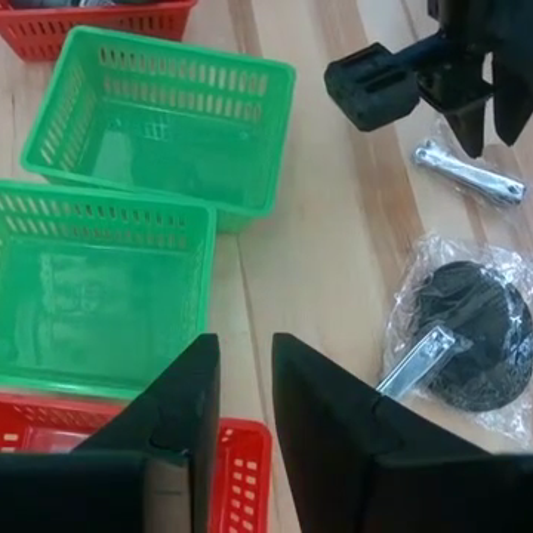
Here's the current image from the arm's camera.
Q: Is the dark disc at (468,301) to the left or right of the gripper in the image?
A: Right.
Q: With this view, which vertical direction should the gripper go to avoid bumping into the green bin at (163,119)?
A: Down.
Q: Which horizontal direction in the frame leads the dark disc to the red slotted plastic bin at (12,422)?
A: Left.
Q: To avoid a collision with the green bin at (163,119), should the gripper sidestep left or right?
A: Right.
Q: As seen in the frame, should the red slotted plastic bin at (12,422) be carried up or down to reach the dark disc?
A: Up.
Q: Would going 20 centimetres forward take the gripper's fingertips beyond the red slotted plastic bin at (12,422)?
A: Yes.
